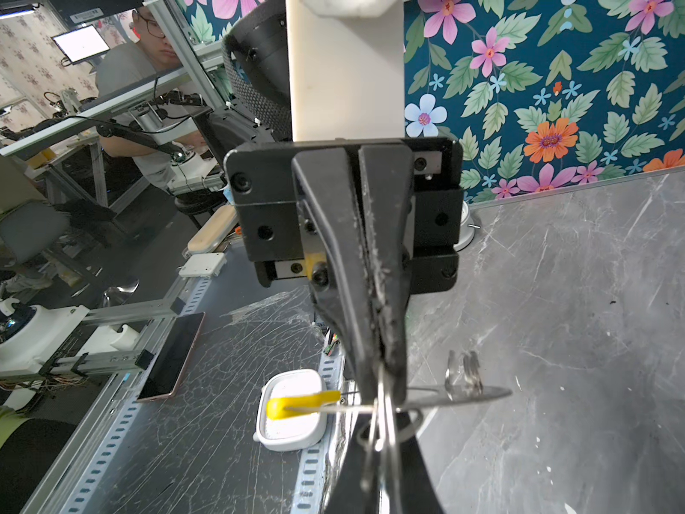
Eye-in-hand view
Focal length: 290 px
**Question:** camera to the surface at (445, 106) distance pls
Options: 55 cm | 109 cm
**Answer:** 55 cm

**Question:** What is the depth value of the surface at (645, 248)?
Options: 40 cm | 20 cm
**Answer:** 40 cm

**Question:** In this picture, how far from the camera is the surface at (203, 337)?
Options: 118 cm | 34 cm | 63 cm
**Answer:** 63 cm

**Question:** depth of the surface at (194, 358)
Options: 60 cm | 31 cm
**Answer:** 60 cm

